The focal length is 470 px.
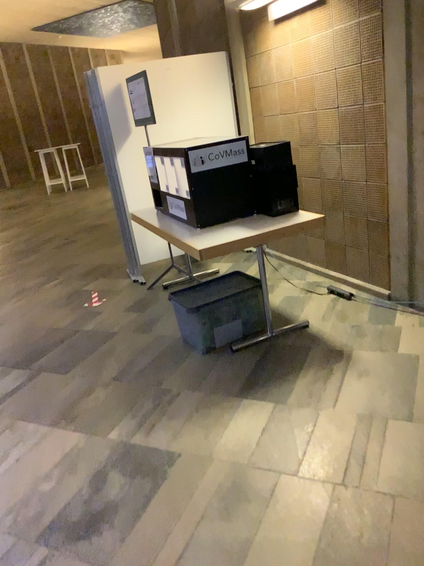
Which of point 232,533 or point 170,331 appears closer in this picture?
point 232,533

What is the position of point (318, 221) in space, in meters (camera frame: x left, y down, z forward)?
(-0.67, -0.35, 2.92)

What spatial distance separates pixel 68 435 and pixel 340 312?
191 centimetres

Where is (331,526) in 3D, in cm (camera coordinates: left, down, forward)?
(-42, 88, 165)

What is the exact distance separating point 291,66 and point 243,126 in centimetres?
95

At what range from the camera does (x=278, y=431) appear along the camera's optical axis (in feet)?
7.12

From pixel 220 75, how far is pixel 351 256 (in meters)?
2.20

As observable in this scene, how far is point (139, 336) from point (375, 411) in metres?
1.77

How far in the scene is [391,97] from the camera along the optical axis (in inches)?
110

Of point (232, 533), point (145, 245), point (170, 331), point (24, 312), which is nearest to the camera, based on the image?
point (232, 533)

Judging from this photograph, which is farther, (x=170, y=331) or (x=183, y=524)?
(x=170, y=331)

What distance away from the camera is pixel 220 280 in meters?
3.25

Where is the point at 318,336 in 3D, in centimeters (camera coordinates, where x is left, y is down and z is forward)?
(-68, 38, 298)

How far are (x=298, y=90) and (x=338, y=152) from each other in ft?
2.04

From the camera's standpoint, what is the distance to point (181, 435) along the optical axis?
2256 mm

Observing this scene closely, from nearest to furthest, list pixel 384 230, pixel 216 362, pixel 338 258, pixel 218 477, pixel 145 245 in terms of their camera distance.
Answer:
pixel 218 477 → pixel 216 362 → pixel 384 230 → pixel 338 258 → pixel 145 245

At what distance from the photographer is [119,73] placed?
13.6ft

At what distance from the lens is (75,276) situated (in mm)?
4992

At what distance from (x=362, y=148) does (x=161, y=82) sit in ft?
6.81

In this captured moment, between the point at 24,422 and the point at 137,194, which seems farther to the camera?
the point at 137,194

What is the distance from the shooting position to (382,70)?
2812 mm

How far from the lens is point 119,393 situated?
2684 millimetres

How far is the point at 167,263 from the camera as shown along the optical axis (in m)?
4.59
